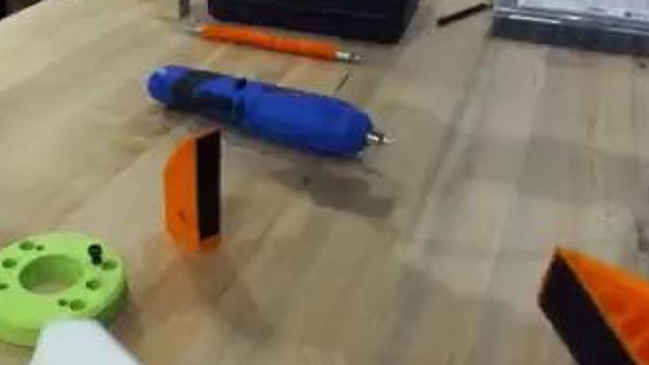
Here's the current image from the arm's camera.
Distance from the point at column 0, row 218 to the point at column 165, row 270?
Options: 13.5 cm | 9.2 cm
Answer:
13.5 cm
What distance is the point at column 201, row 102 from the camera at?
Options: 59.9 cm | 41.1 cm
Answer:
59.9 cm
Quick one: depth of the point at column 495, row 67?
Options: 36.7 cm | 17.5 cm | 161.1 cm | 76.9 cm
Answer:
76.9 cm
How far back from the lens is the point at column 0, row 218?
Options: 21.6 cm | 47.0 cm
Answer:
47.0 cm
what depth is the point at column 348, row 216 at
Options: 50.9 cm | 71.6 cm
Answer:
50.9 cm
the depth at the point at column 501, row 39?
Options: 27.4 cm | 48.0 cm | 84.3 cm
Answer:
84.3 cm
